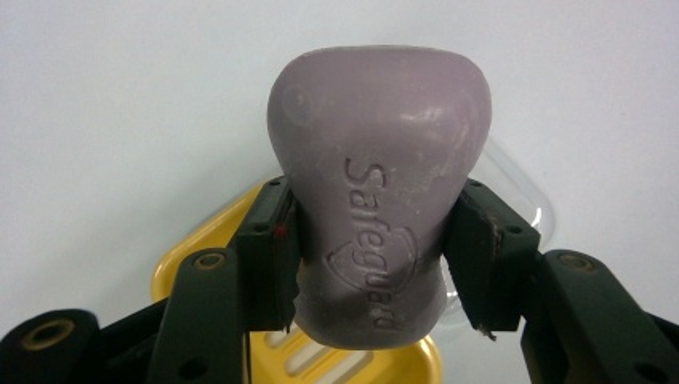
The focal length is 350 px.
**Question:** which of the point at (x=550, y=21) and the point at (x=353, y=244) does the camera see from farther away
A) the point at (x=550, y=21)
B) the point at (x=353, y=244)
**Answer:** A

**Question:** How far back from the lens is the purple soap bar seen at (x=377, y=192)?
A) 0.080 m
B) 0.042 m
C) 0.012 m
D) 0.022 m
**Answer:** A

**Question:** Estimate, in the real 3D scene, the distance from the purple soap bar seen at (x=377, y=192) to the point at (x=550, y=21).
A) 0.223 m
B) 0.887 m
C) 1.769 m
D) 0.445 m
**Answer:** A

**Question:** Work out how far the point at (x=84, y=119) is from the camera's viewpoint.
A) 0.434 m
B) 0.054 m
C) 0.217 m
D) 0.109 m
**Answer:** C

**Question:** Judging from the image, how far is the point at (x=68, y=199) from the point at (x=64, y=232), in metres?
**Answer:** 0.020 m

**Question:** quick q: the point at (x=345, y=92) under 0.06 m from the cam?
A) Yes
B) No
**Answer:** B

